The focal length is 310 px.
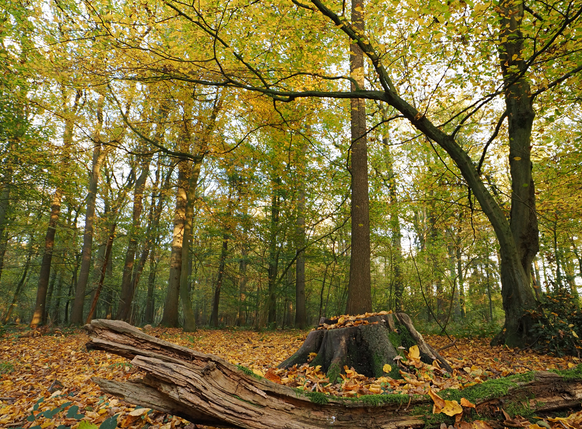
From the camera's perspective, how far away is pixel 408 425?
211cm

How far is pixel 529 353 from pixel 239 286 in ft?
51.7

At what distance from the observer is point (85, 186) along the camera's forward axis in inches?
628

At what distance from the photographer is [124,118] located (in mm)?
10781

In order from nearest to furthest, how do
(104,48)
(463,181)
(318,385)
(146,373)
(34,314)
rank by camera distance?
(146,373), (318,385), (104,48), (463,181), (34,314)

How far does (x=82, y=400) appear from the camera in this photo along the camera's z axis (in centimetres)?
364

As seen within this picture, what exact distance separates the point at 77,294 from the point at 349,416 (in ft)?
44.4

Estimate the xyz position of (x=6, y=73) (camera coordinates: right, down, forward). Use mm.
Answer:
(-8169, -4030, 9340)

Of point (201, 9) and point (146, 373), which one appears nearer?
point (146, 373)

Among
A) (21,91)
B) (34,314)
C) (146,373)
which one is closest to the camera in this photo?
(146,373)

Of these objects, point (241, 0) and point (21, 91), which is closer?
point (241, 0)

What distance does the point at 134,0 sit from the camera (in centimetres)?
750

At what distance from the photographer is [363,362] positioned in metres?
3.65

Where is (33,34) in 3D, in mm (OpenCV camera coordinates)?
(-7648, -5314, 9704)

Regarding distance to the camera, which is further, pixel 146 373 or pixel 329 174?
pixel 329 174

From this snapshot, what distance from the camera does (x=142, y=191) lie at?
15807 millimetres

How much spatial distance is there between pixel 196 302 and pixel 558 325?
2891 cm

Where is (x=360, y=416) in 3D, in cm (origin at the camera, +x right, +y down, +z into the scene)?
(51, 147, 215)

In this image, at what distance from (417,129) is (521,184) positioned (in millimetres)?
2469

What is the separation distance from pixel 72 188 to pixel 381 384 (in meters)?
14.8

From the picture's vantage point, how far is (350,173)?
7.65m

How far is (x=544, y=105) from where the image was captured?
6.93 meters

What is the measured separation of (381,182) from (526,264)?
21.5 feet
